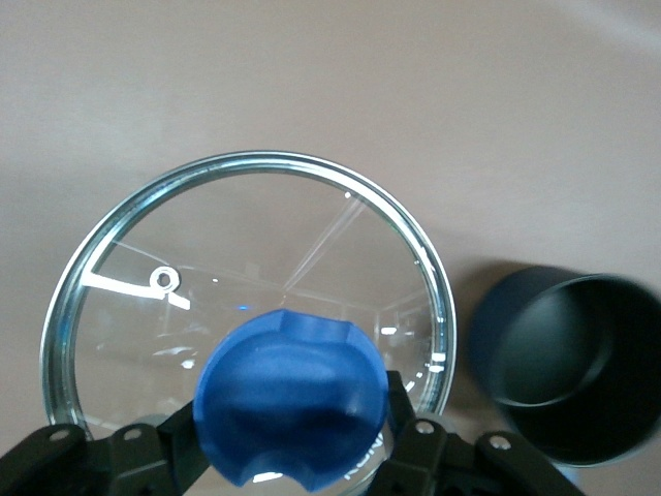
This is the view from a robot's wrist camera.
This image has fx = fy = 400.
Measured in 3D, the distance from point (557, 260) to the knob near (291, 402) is 36.9 cm.
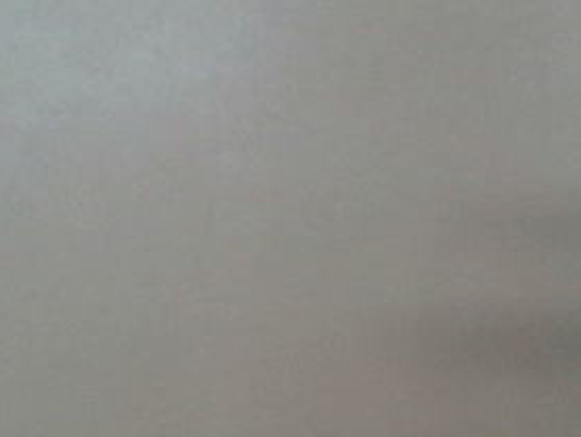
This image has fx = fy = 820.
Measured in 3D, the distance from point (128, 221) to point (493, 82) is 28.1 cm.
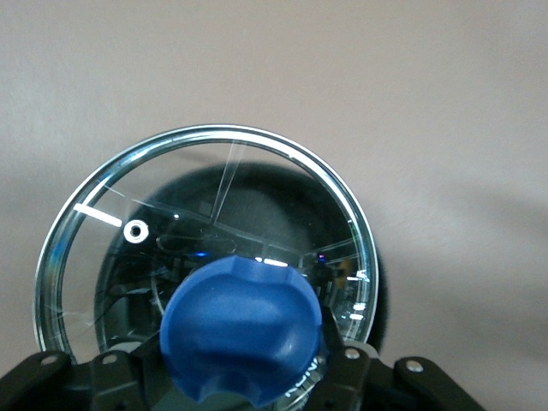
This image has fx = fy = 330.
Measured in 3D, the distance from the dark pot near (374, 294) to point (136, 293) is 13.9 cm.
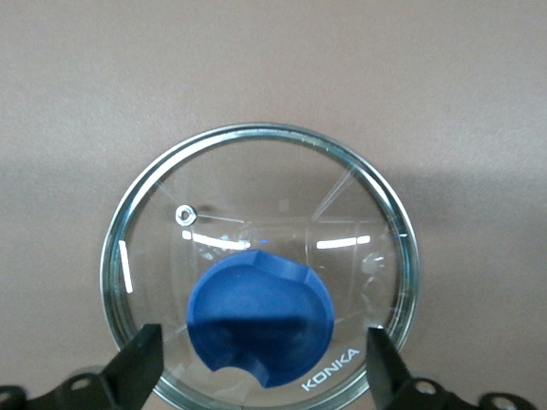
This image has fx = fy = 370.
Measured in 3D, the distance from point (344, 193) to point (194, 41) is 11.4 cm.
